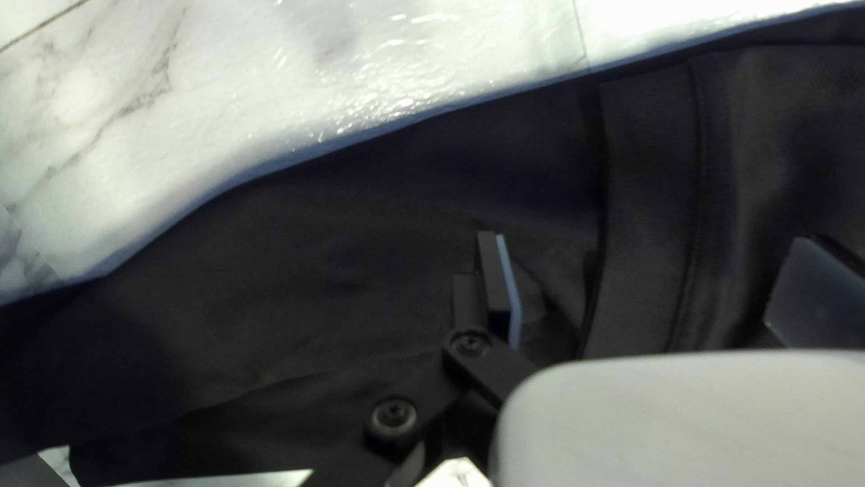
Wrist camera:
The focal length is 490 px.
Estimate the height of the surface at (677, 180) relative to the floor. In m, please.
about 0.023 m
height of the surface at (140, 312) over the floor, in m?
about 0.015 m
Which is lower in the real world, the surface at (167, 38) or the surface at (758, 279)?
the surface at (167, 38)
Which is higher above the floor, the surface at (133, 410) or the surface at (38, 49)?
the surface at (133, 410)
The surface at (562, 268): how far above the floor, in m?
about 0.019 m
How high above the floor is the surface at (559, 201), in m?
about 0.020 m
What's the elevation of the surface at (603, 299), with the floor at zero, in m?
about 0.028 m
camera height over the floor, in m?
about 0.198 m
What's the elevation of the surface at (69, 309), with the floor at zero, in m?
about 0.018 m
